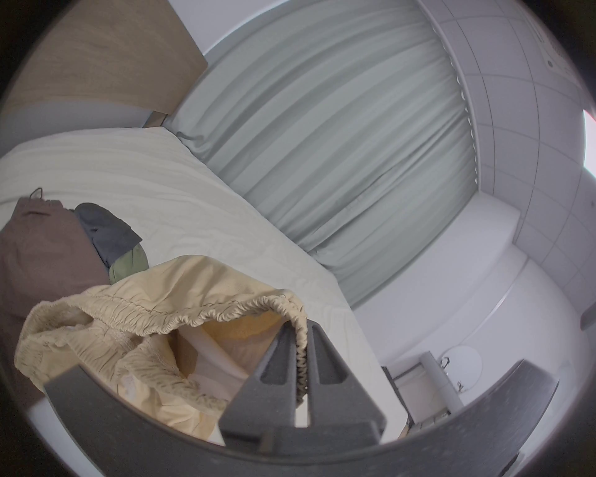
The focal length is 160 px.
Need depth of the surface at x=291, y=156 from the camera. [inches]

41 inches

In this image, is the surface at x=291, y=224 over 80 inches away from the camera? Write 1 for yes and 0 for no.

0

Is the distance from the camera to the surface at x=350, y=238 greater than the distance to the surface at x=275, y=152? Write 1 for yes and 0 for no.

1

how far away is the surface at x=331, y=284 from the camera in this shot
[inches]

54 inches

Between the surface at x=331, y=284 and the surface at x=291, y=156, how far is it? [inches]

42 inches

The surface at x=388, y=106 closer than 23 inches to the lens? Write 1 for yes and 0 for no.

0

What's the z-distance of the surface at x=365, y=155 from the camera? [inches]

44 inches

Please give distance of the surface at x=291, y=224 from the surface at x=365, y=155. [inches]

32 inches

